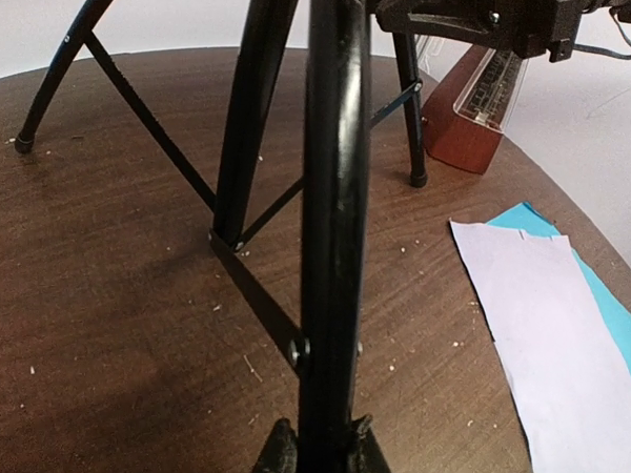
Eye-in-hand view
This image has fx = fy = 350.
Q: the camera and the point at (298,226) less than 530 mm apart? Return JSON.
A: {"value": true}
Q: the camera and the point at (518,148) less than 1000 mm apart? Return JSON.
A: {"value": true}
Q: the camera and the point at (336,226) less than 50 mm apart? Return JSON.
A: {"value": false}
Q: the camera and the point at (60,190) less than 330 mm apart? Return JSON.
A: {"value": true}
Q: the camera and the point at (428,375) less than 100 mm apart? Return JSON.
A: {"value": false}
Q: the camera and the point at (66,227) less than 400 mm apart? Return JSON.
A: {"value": true}
